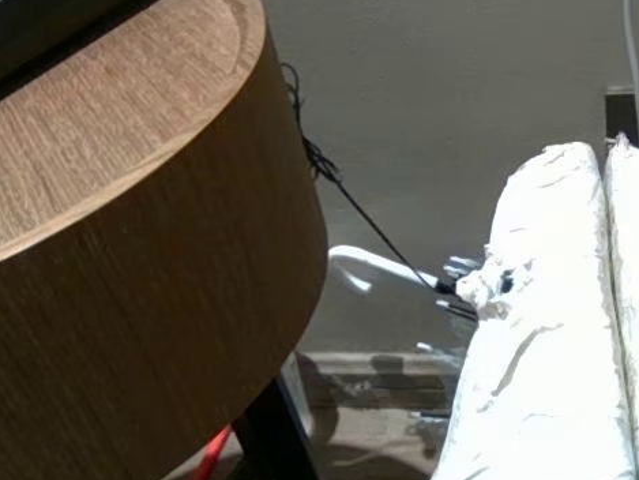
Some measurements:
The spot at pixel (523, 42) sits 0.709 m from the camera.
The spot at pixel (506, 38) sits 0.712 m from the camera.
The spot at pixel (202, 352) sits 0.456 m from the camera.
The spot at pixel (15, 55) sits 0.519 m from the camera.
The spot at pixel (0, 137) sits 0.463 m from the camera.
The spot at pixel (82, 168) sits 0.422 m from the camera.
